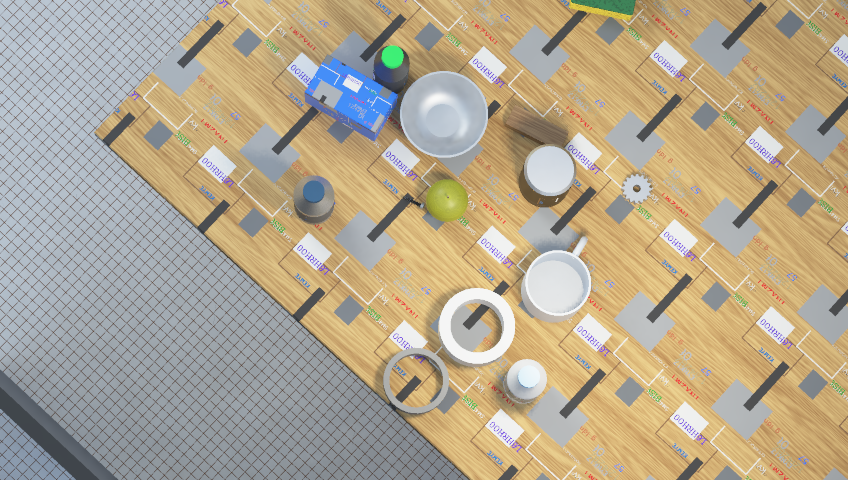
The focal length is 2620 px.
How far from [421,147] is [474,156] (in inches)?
3.27

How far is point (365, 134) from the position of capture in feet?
12.30

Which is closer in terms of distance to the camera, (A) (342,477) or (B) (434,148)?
(B) (434,148)

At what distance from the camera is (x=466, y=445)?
12.157 ft

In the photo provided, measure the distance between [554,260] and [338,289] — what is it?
311 millimetres

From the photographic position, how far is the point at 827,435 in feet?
12.22

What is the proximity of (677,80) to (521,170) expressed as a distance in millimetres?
274

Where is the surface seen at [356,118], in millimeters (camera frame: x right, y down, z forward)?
(-95, -171, 3696)

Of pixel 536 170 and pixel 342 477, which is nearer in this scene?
pixel 536 170

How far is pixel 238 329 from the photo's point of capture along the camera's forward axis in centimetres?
462.2

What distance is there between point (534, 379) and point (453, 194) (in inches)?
11.62

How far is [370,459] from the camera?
15.083 feet

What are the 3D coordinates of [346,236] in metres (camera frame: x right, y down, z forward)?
(-0.111, -0.005, 3.743)

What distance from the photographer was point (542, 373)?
3.63 meters

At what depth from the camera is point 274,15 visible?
378.7cm

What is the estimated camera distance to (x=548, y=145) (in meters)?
3.66
